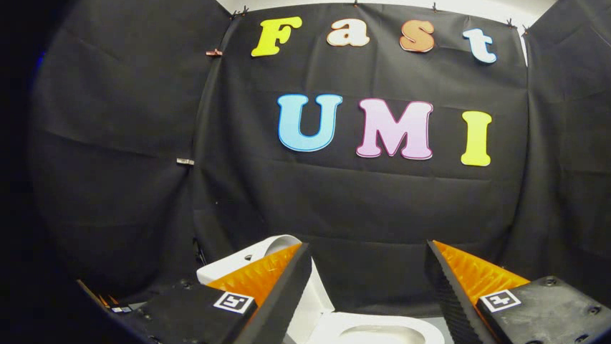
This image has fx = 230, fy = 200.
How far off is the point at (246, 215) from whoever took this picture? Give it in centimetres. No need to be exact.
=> 117 centimetres
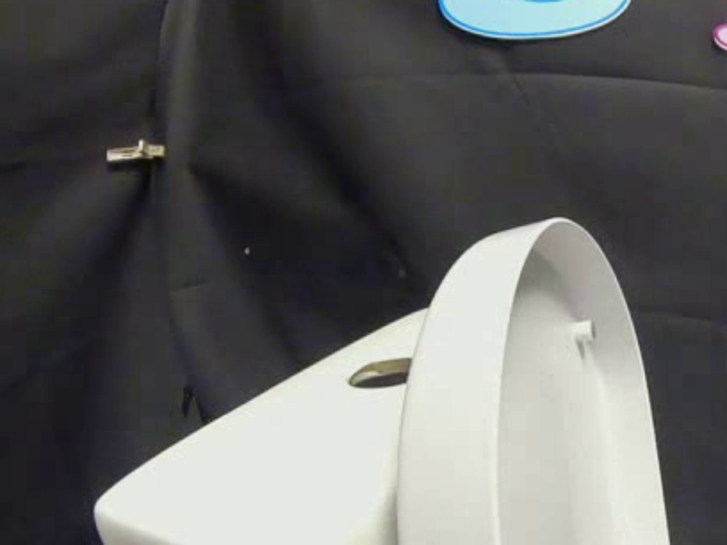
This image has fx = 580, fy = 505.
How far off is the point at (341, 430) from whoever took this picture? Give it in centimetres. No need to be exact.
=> 24 centimetres
